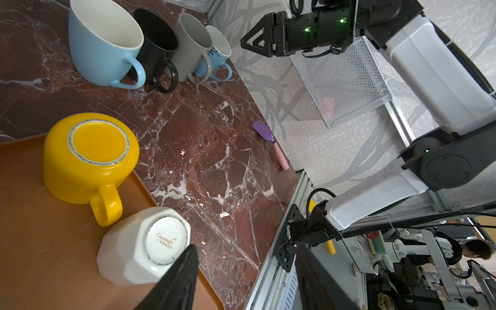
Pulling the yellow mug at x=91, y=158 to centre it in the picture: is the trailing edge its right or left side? left
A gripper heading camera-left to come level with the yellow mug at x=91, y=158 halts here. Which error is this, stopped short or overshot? stopped short
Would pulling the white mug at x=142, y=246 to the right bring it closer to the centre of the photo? yes
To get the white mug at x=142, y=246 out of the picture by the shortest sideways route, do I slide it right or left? left
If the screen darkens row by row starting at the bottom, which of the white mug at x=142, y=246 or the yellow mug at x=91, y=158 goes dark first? the white mug
